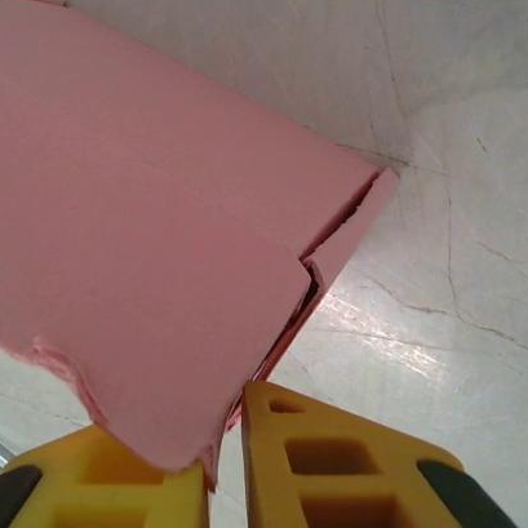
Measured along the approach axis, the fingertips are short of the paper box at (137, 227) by 12 mm.
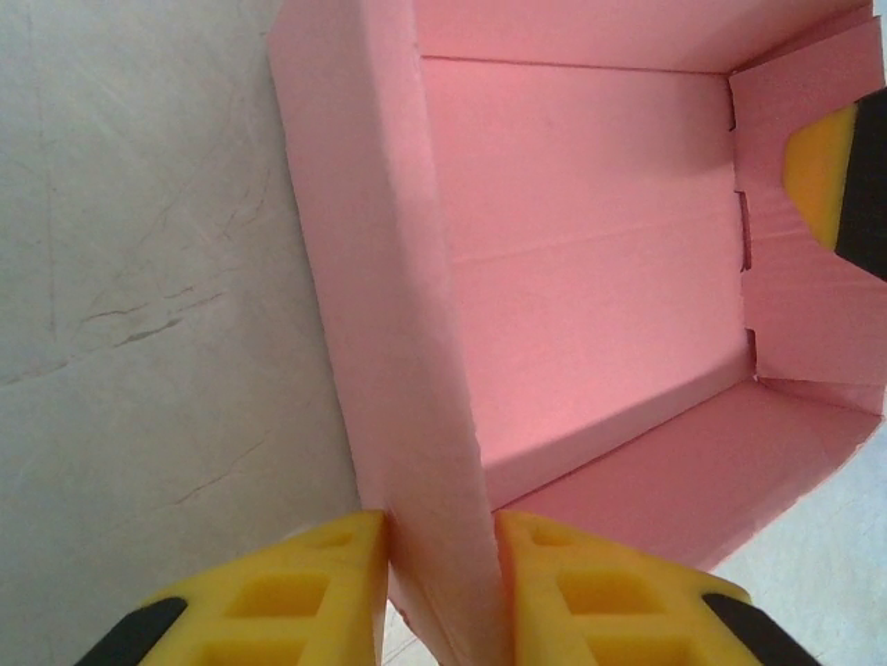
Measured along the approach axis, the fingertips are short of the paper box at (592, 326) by 58 mm.
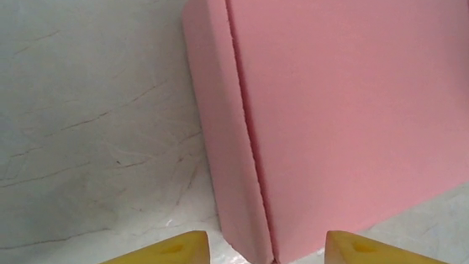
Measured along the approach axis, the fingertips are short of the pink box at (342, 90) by 54 mm.
